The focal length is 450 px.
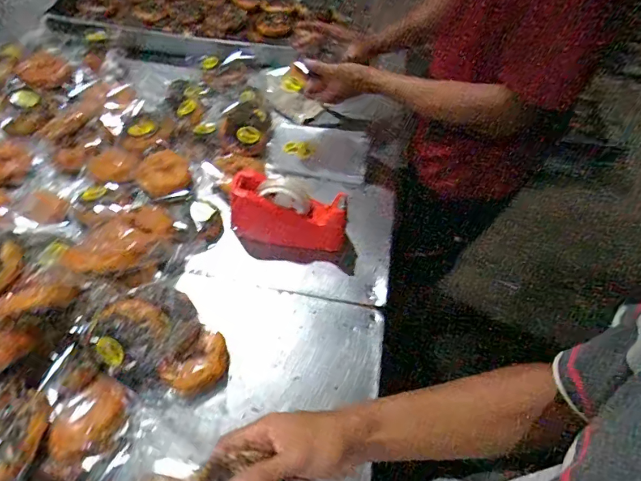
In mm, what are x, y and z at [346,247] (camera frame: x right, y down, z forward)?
(44, 12, 774)

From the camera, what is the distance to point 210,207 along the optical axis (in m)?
0.80

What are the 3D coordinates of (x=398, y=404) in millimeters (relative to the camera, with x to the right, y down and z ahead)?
(79, 166, 464)

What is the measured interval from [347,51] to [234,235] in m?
0.45

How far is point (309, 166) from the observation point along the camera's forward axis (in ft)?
2.96

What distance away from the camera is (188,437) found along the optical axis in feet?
1.98

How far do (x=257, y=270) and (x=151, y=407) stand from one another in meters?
0.27

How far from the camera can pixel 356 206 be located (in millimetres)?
858

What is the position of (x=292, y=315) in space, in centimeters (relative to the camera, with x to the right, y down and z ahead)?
(-4.6, 12.1, 73.1)

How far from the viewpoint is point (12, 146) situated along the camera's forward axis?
2.820 ft

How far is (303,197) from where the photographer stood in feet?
2.43

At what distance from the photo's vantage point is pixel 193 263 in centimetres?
77.6

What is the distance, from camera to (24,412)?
20.50 inches

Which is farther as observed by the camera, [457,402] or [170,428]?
[170,428]

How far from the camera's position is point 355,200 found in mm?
864

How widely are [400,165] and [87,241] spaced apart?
584mm

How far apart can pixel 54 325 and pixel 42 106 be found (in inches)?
22.59

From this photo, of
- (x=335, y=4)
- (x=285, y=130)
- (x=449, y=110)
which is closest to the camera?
(x=449, y=110)

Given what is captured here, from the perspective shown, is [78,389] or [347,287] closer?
[78,389]

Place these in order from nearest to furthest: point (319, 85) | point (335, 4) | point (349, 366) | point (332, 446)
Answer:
point (332, 446)
point (349, 366)
point (319, 85)
point (335, 4)

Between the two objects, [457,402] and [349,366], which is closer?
[457,402]

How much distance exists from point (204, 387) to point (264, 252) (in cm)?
24.4

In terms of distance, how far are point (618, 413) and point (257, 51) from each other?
3.369 ft
